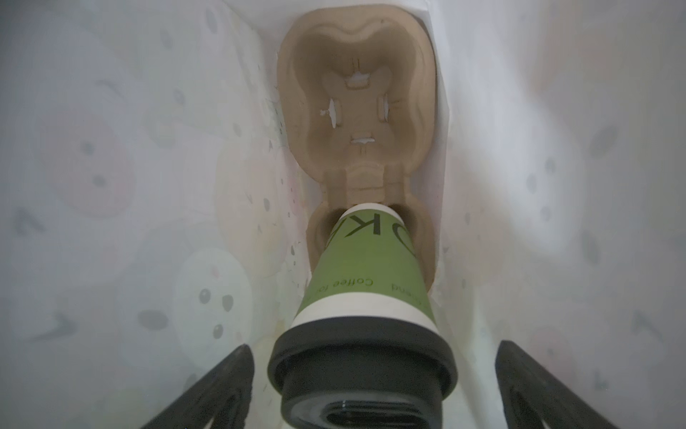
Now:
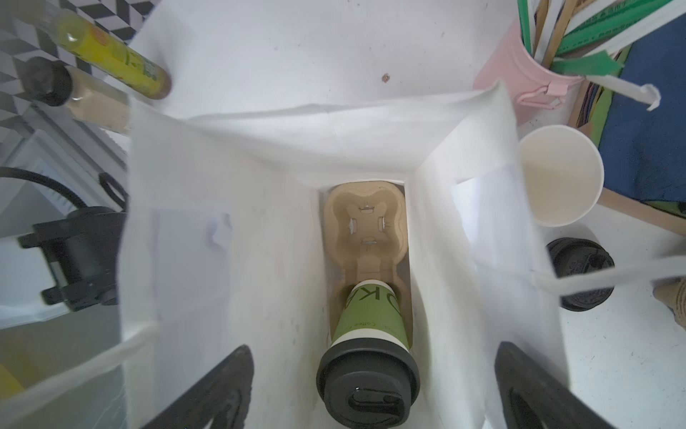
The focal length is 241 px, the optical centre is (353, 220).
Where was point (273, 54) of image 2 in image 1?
out of view
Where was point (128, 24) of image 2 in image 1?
out of view
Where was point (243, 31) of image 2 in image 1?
out of view
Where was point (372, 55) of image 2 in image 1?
out of view
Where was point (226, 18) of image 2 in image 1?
out of view
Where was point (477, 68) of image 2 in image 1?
out of view
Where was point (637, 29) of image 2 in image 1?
out of view
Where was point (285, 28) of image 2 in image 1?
out of view
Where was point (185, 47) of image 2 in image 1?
out of view
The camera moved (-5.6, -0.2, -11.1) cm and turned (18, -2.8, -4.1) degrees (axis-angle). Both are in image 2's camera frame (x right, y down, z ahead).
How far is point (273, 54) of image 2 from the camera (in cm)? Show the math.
Match in image 1: out of view, so can't triangulate
Depth ≈ 35.1 cm
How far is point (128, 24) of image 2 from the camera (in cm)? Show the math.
Match in image 1: out of view, so can't triangulate
Depth ≈ 35.4 cm
